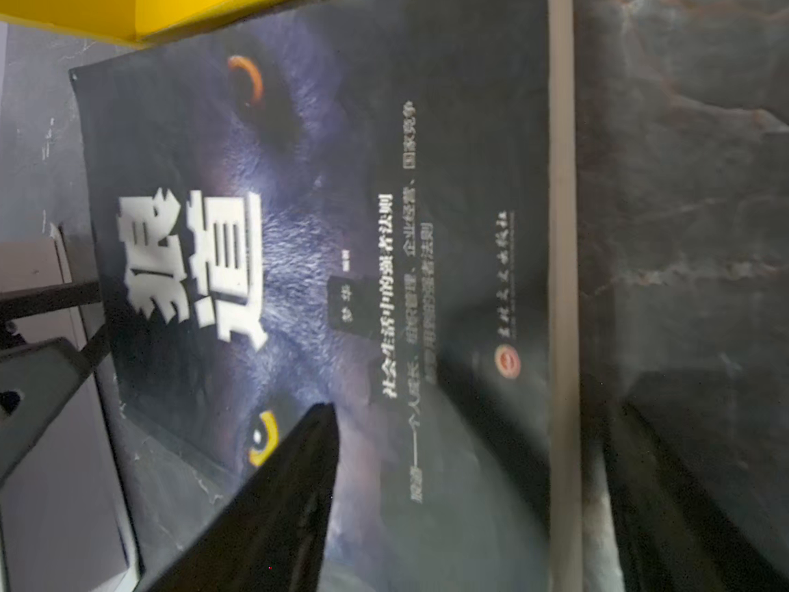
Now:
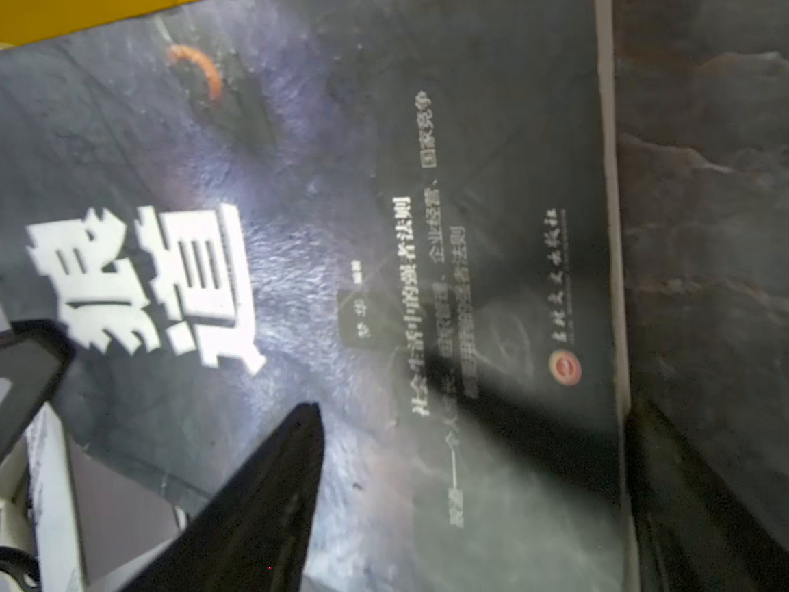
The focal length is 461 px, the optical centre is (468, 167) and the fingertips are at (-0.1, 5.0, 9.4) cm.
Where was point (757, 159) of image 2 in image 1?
out of view
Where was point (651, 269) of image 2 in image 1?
[708, 251]
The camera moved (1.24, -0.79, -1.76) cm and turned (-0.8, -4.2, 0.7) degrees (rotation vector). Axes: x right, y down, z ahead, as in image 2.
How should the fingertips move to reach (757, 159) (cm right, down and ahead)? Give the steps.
In image 1: out of view, so can't triangulate
Estimated depth ≈ 8.9 cm
Right of the camera = (x - centre x) · depth / focal length = (757 - 468) · 8.9 / 461 = 5.6 cm
Down from the camera = (y - centre y) · depth / focal length = (159 - 167) · 8.9 / 461 = -0.2 cm
From the fingertips = (right, down, depth) - fingertips = (5.6, -0.2, 8.9) - (-0.1, 5.0, 9.4) = (5.7, -5.2, -0.5) cm
Would the fingertips close on that exact spot? no
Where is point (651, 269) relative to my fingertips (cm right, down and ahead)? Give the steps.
In image 1: (708, 251)
Lens distortion: small
With the camera's turn undone = (708, 251) rotated by (0.8, 4.2, -0.7) degrees = (753, 245)
Shift in x = 753 - 651 = 102 px
Pixels from centre = 753 - 468 = 285 px
Depth = (focal length · move right - pixels from centre · move ahead) / shift = (461 · 1.24 - 285 · (-1.76)) / 102 = (571.64 - (-501.6)) / 102 = 1073.24 / 102 = 10.5 cm
Right of the camera = (x - centre x) · depth / focal length = (651 - 468) · 10.5 / 461 = 4.2 cm
Down from the camera = (y - centre y) · depth / focal length = (269 - 167) · 10.5 / 461 = 2.3 cm
From the fingertips = (right, down, depth) - fingertips = (4.2, 2.3, 10.5) - (-0.1, 5.0, 9.4) = (4.3, -2.7, 1.1) cm
Would the fingertips close on that exact spot? no
